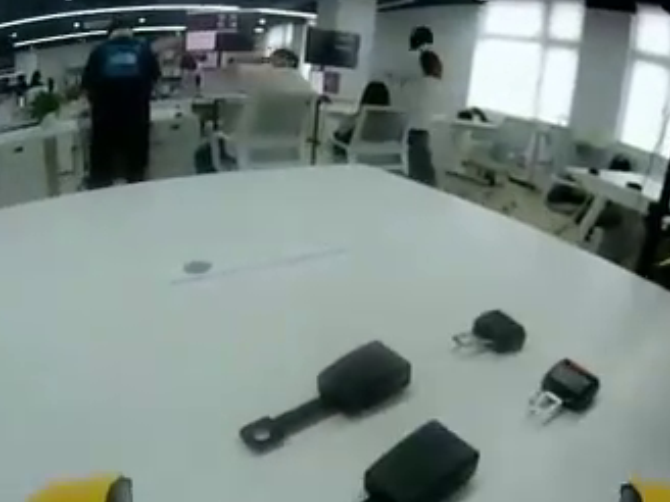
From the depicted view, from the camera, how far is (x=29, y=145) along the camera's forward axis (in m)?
2.329

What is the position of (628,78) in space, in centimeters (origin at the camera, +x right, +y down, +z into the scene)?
(283.0, -177.2, 328.5)

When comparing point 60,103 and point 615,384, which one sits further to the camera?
point 60,103

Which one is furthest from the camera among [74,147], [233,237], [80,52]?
[80,52]

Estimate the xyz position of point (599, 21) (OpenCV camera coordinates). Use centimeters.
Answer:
(265.2, -244.8, 337.7)

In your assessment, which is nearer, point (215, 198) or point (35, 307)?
point (35, 307)

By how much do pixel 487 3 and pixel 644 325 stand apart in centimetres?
532.2

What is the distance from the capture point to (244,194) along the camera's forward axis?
92.8 cm

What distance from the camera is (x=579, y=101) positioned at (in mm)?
3748

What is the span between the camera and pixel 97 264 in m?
0.568

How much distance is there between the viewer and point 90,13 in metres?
4.533

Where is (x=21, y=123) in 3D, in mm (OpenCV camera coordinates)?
(-2282, -951, 2417)

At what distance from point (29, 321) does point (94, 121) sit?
225.6 cm

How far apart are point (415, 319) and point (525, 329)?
139 mm

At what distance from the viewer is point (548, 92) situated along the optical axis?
4.040 meters

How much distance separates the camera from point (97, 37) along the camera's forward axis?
478.4cm

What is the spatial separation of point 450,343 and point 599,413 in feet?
0.585

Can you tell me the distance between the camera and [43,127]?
7.922 feet

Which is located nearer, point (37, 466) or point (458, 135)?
point (37, 466)

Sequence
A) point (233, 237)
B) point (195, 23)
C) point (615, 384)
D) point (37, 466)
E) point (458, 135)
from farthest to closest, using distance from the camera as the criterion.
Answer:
point (458, 135)
point (195, 23)
point (233, 237)
point (615, 384)
point (37, 466)

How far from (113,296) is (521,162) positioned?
3.890 m

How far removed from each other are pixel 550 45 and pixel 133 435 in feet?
16.476

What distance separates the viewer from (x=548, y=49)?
12.957 feet
